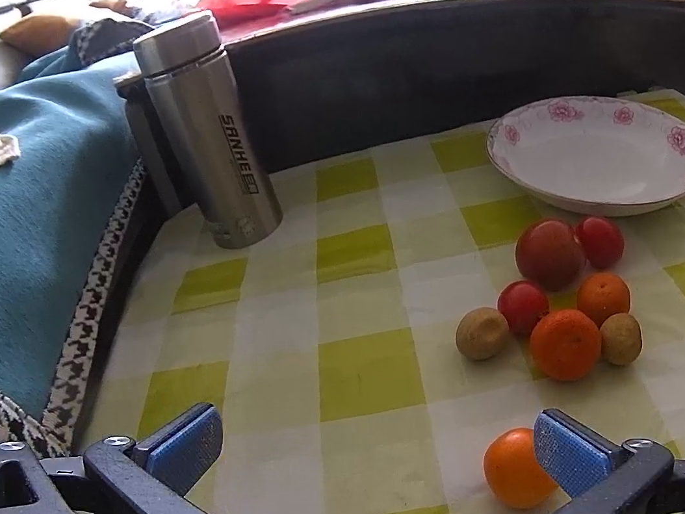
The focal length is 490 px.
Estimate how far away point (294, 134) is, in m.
0.454
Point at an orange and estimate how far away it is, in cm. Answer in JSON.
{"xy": [514, 475], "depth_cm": 18.4}
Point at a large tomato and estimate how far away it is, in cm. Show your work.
Location: (550, 258)
Edges: (534, 223), (562, 288)
Size in the image = sqrt((562 - 534)^2 + (288 - 223)^2) = 71 px
Physical size ≈ 4.2 cm
Distance from the camera = focal length * physical size / size in the image = 490 * 4.2 / 71 = 29.0 cm
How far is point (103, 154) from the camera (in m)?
0.368
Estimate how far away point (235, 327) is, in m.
0.317
